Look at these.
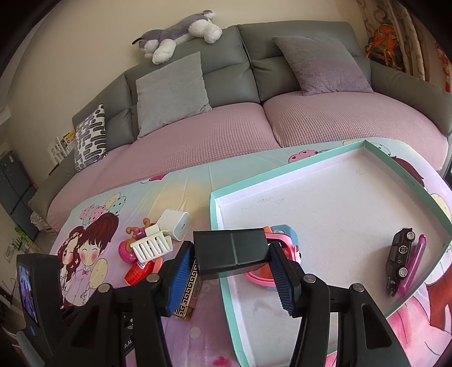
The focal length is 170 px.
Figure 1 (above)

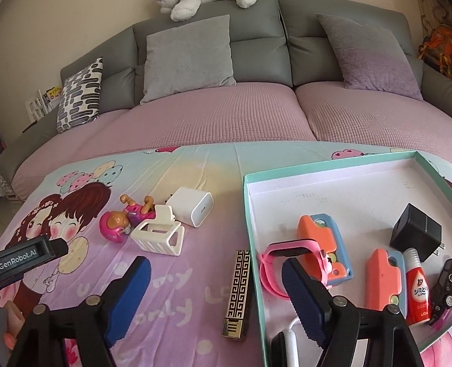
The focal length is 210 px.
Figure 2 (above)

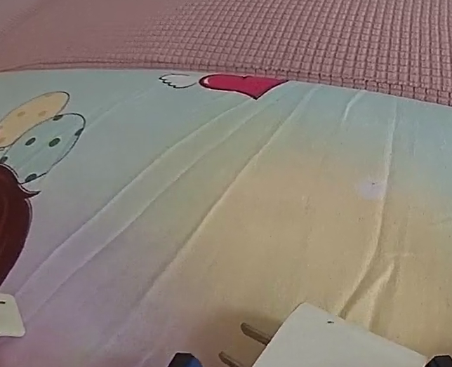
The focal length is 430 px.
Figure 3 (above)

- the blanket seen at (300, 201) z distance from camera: 17.5 centimeters
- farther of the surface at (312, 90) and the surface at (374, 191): The surface at (312, 90)
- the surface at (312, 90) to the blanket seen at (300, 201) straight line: 9.0 centimeters
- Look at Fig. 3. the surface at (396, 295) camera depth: 13.6 centimeters
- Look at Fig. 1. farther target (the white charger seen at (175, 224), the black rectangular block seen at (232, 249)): The white charger
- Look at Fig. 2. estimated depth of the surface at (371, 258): 14.0 centimeters
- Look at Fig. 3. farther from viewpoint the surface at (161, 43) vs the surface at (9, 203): The surface at (161, 43)
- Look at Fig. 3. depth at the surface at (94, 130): 24.6 centimeters
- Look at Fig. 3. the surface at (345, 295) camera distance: 14.0 centimeters
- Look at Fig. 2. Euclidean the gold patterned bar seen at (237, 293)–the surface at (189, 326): 5.4 centimeters
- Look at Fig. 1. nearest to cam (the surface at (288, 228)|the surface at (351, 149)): The surface at (288, 228)
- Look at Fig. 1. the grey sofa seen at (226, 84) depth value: 73.3 centimeters
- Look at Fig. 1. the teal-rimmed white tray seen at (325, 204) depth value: 20.6 centimeters
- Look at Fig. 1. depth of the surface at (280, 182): 25.3 centimeters
